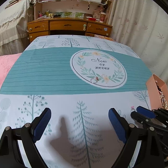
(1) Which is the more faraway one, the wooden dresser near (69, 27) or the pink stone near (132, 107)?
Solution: the wooden dresser
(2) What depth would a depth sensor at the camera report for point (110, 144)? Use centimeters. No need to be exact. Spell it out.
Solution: twelve centimetres
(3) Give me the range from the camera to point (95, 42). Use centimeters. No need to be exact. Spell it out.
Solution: forty centimetres
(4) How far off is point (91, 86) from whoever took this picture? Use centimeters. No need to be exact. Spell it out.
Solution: twenty centimetres
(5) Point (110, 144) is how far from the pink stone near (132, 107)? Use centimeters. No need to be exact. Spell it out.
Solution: eleven centimetres
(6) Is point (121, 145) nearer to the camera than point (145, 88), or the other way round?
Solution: point (121, 145)
